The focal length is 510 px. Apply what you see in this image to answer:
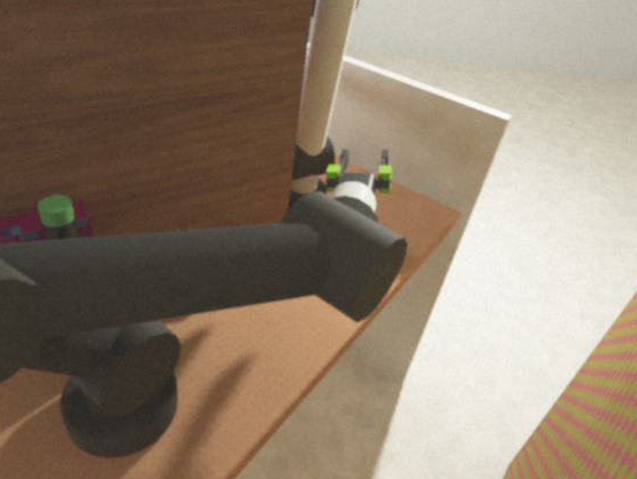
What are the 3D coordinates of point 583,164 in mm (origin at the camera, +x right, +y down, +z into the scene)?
(1322, -378, 2586)

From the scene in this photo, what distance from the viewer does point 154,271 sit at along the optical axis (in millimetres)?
386

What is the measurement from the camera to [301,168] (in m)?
0.861

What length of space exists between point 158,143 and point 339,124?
572 mm

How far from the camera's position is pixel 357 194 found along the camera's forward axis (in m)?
0.587

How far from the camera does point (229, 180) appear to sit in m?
0.715

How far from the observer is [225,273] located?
416mm

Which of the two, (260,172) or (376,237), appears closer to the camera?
(376,237)

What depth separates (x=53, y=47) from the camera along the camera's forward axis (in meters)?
0.483

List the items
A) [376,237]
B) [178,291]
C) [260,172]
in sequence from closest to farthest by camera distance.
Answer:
[178,291] < [376,237] < [260,172]

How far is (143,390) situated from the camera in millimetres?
508

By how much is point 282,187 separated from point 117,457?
16.86 inches

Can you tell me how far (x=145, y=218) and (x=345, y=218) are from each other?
1.027 ft

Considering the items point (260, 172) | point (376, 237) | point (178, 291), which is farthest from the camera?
point (260, 172)

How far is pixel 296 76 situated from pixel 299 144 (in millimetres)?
187

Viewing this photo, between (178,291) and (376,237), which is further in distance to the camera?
(376,237)

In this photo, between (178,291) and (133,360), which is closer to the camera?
(178,291)

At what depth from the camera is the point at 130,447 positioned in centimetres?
53.4

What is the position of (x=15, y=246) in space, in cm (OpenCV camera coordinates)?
(-21.6, 0.5, 35.6)

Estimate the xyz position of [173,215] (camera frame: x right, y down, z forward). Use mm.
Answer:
(-200, -33, 693)

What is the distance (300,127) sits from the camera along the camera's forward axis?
2.733ft

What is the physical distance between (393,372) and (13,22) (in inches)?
47.07

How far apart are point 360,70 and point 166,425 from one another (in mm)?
757
